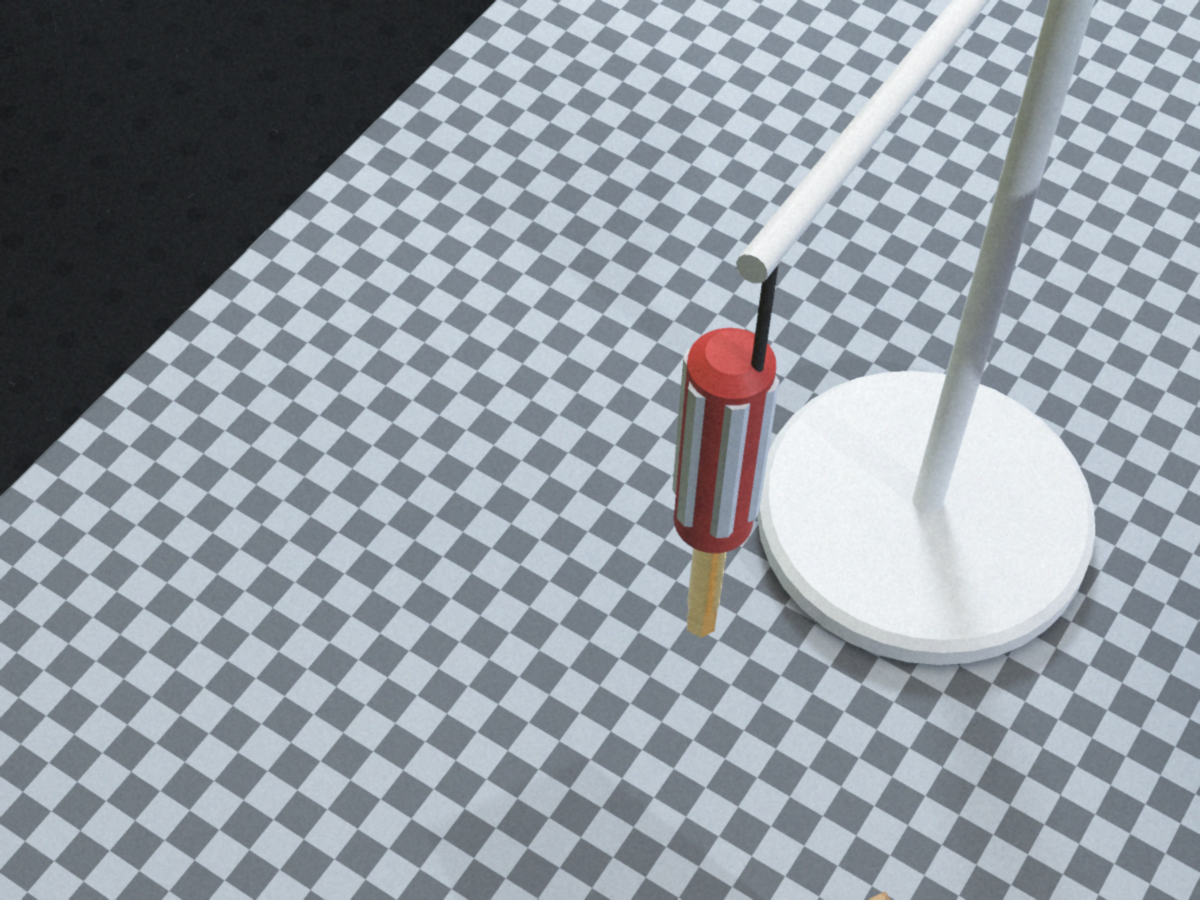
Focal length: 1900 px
Checking: how far is the spot at column 575, row 526 from my camera right now? Answer in a sentence.
Answer: The scene depth at the spot at column 575, row 526 is 0.638m.
hey which is further back, the screwdriver at pixel column 720, row 458 or the spot at column 457, row 349
Answer in a sentence.
Answer: Out of the screwdriver at pixel column 720, row 458 and the spot at column 457, row 349, the one further from the camera is the spot at column 457, row 349.
whats closer to the camera the spot at column 741, row 464 or the spot at column 800, row 585
Answer in a sentence.
Answer: For the spot at column 741, row 464 versus the spot at column 800, row 585, closer to the camera is the spot at column 741, row 464.
Pick the farther one: the spot at column 714, row 441 or the spot at column 990, row 598. Answer in a sentence.
Answer: Of the two, the spot at column 714, row 441 and the spot at column 990, row 598, the farther is the spot at column 990, row 598.
I want to know how far the spot at column 366, row 353 is from the camera. Answer in a sentence.
Answer: Relative to the camera, the spot at column 366, row 353 sits at a depth of 0.678m.
So how far is the screwdriver at pixel column 720, row 458 from the spot at column 800, row 585? Answer in a sentence.
Answer: The 3D distance between the screwdriver at pixel column 720, row 458 and the spot at column 800, row 585 comes to 0.277m.
